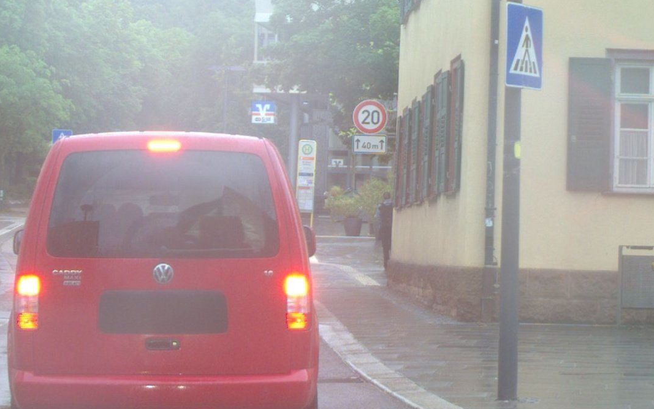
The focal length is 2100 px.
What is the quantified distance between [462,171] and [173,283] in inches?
626

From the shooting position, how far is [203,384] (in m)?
11.1

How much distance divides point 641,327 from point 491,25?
3.87m

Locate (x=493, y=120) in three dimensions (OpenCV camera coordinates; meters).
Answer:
(1.93, -0.97, 24.36)

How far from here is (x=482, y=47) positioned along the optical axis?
25349 mm

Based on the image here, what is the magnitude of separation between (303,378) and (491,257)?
13.3 m

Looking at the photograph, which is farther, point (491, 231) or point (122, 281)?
point (491, 231)

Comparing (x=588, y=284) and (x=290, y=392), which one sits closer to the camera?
(x=290, y=392)

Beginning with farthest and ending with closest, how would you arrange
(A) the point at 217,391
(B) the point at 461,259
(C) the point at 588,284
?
(B) the point at 461,259 → (C) the point at 588,284 → (A) the point at 217,391

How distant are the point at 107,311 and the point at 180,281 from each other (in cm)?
42

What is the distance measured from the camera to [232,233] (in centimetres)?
1114

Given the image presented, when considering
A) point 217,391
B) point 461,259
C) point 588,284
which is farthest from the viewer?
point 461,259

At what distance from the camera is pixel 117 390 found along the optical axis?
36.1ft

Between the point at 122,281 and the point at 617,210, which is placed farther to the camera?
the point at 617,210

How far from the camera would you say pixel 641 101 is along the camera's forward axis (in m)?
24.5

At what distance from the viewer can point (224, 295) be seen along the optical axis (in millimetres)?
11110

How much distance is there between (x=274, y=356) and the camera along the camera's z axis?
11.1m

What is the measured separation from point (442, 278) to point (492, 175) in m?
4.43

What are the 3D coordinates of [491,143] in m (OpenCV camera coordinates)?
(1.91, -0.71, 24.33)

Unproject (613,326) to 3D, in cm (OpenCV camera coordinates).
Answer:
(332, 140, 2426)

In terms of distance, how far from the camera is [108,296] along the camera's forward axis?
11069 mm

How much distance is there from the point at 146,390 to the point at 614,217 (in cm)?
1405

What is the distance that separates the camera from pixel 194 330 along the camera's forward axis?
11056 mm
